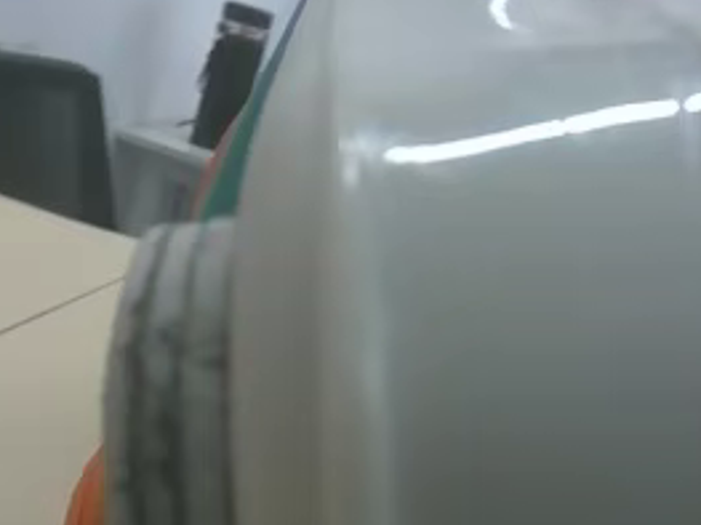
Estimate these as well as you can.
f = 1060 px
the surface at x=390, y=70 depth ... 0.066 meters
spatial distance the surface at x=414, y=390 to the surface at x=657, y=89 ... 0.026 meters
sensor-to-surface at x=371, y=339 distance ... 0.053 meters
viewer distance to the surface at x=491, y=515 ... 0.051 meters
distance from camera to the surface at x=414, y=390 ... 0.052 meters
